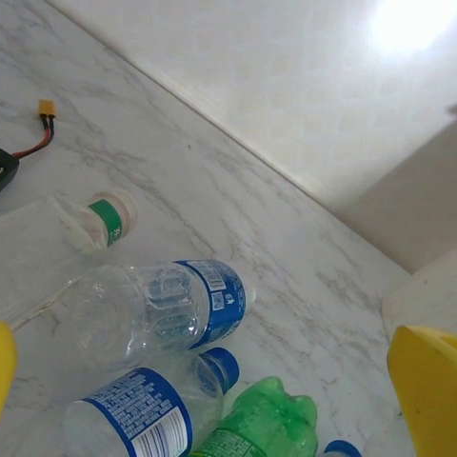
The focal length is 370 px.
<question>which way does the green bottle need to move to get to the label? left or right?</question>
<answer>Left</answer>
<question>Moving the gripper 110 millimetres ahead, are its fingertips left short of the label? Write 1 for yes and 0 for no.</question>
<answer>0</answer>
